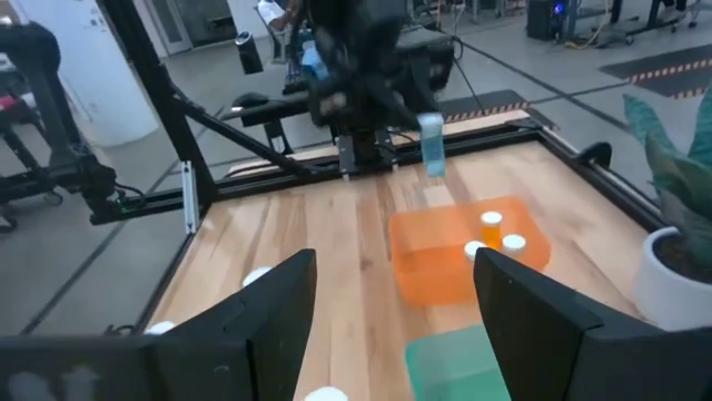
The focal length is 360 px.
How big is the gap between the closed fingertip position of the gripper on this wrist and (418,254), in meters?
0.443

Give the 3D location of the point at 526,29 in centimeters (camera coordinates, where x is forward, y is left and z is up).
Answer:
(537.6, -251.8, 262.2)

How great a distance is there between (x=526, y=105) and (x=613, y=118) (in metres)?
0.719

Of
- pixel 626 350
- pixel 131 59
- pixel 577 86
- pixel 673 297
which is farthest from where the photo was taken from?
pixel 577 86

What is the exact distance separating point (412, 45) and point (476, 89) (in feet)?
12.567

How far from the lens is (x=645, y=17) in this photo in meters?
4.496

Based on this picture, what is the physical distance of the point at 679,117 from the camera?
2624mm

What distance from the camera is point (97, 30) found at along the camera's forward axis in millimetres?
3447

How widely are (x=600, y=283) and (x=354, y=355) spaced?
1.030 feet

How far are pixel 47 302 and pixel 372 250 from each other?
7.658 ft

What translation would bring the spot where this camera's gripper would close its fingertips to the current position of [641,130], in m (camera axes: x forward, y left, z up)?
(0.217, -0.248, 0.085)

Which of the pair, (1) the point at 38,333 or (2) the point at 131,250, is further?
(2) the point at 131,250

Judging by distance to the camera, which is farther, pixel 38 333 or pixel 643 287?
pixel 38 333

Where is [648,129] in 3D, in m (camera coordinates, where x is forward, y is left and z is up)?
(0.326, -0.264, 0.068)

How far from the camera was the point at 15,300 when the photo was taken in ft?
6.837

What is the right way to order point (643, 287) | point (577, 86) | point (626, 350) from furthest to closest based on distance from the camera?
1. point (577, 86)
2. point (643, 287)
3. point (626, 350)

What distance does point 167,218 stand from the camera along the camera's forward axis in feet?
2.742

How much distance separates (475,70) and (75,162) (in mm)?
4533

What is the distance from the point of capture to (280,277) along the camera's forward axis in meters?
0.085

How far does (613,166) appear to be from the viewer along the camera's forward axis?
2.062ft

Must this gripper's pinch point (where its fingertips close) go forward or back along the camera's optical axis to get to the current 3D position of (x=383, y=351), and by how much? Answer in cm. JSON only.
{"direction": "forward", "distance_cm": 30.9}

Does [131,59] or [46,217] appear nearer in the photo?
[131,59]

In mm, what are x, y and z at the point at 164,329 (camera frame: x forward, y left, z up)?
(415, 227, -145)

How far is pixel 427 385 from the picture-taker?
1.209 feet

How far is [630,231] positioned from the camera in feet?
1.652

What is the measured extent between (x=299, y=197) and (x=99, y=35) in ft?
13.016

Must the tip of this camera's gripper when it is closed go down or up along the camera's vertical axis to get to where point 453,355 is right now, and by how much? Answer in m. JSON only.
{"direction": "down", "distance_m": 0.134}
